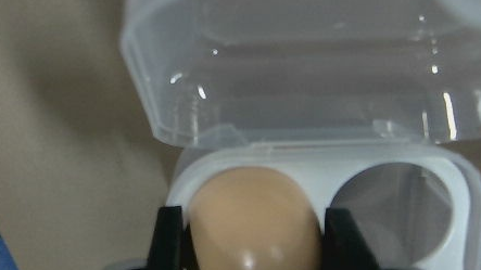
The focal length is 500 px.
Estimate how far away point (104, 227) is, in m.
0.198
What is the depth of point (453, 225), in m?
0.169
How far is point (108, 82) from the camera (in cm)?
18.5
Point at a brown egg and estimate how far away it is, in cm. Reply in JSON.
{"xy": [255, 267], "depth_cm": 13.1}
